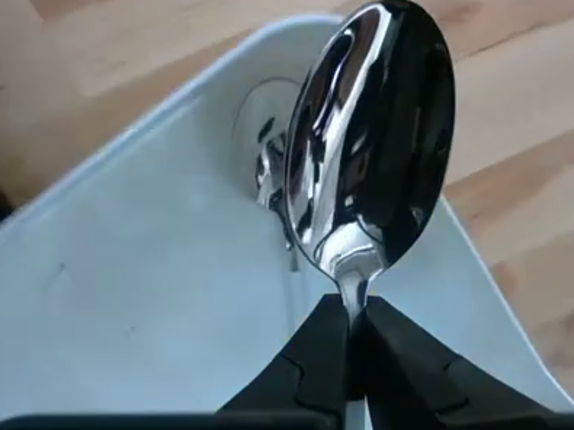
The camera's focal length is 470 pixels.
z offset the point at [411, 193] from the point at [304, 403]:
1.9 in
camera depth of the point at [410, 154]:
4.1 in
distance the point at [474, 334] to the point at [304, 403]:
7.2 in
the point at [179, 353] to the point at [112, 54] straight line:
4.8 in
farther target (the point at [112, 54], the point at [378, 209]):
the point at [112, 54]
